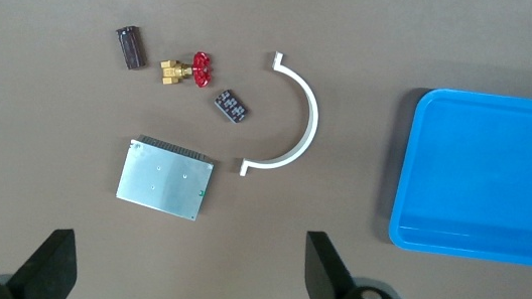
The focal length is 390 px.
Question: If a gradient fades the image to black at its bottom edge, which of the white curved bracket or the red valve would be dimmed more?
Answer: the white curved bracket

Question: To push the red valve toward the white curved bracket, should I put my hand on the left or right side of the red valve, as seen from the camera?
Answer: left

Question: If the robot pushed the red valve sideways toward the white curved bracket, would it push to the right or left, as seen by the camera?
Answer: right

Question: If the robot collected items in top-down order as shown in the photo, which of the white curved bracket or the red valve would be collected later?
Answer: the white curved bracket

